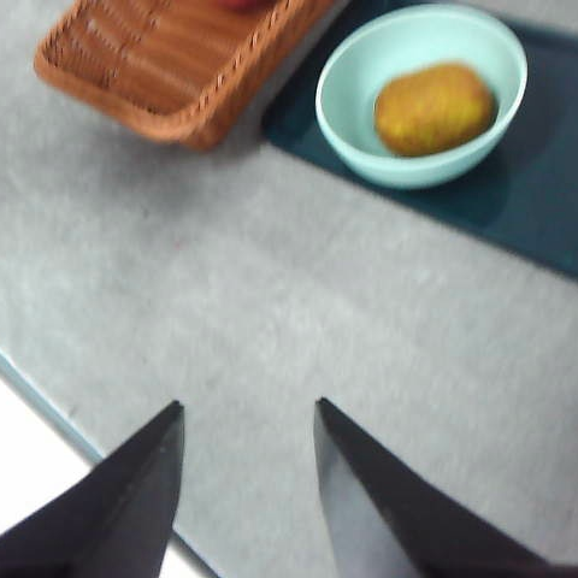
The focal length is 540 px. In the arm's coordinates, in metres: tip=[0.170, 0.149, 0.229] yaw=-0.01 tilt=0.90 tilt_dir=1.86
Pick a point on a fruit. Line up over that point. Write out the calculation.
Fruit: pixel (432, 108)
Going straight down, the gripper lands at: (377, 507)
Gap right in the picture ≈ 0.062 m
Gap up in the picture ≈ 0.220 m
Picture right, in the arm's axes = (cos(yaw), sin(yaw)) = (cos(-0.01), sin(-0.01)) = (1.000, -0.010)
Picture up, in the arm's axes = (-sin(yaw), cos(yaw)) = (0.010, 1.000)
Move = gap right * picture right + gap up * picture up = 0.062 * (1.000, -0.010) + 0.220 * (0.010, 1.000) = (0.064, 0.219) m
Target = tip + move = (0.170, 0.149) + (0.064, 0.219) = (0.234, 0.368) m
Distance to move = sqrt(0.064^2 + 0.219^2) = 0.228 m
Lined up before the move (within 0.02 m)? 0.228 >= 0.02, so no
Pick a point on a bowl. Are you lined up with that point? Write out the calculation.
Bowl: pixel (358, 72)
Going straight down, the gripper lands at: (377, 507)
Gap right in the picture ≈ 0.020 m (as if seen from straight overhead; perspective puts the point's pixel left of the landing spot)
Gap up in the picture ≈ 0.271 m
Picture right, in the arm's axes = (cos(yaw), sin(yaw)) = (cos(-0.01), sin(-0.01)) = (1.000, -0.010)
Picture up, in the arm's axes = (-sin(yaw), cos(yaw)) = (0.010, 1.000)
Move = gap right * picture right + gap up * picture up = 0.020 * (1.000, -0.010) + 0.271 * (0.010, 1.000) = (0.023, 0.271) m
Target = tip + move = (0.170, 0.149) + (0.023, 0.271) = (0.193, 0.420) m
Distance to move = sqrt(0.023^2 + 0.271^2) = 0.272 m
Lined up (within 0.02 m)? 0.272 >= 0.02, so no
